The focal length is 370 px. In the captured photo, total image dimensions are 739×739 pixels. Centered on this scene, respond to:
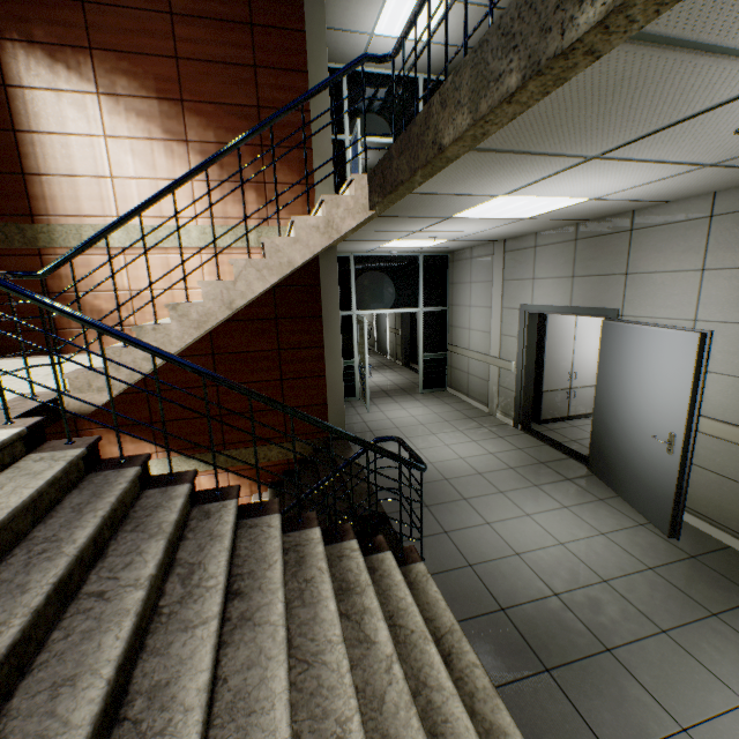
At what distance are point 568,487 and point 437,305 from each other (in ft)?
16.8

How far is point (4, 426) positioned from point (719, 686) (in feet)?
15.6

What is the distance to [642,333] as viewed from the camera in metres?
3.90

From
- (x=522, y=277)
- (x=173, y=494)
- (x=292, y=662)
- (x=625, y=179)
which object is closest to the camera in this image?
(x=292, y=662)

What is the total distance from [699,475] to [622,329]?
1.67m

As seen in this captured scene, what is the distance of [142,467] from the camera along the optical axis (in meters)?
2.49

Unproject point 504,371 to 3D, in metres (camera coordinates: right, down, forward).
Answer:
(2.50, 0.03, 6.86)

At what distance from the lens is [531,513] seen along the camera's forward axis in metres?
4.15

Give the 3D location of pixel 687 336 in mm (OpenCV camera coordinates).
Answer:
(2872, -297, 3336)

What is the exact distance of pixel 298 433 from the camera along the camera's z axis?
20.9 feet

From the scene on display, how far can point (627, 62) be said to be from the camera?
1349 mm

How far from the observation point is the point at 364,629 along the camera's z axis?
2.21 metres

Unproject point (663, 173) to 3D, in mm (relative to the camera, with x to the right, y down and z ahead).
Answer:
(2206, -1469, 2773)

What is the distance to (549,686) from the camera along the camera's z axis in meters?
2.36

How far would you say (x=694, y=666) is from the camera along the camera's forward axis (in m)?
2.45

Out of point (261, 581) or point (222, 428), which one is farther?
point (222, 428)

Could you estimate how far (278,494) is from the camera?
6.01 m

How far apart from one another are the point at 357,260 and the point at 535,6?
6.95 meters

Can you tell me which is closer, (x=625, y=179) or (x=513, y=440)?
(x=625, y=179)

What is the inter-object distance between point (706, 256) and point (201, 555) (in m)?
4.93

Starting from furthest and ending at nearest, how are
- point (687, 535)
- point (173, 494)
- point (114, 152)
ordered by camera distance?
point (114, 152), point (687, 535), point (173, 494)

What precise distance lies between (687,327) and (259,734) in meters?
4.72

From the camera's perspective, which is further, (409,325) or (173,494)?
(409,325)
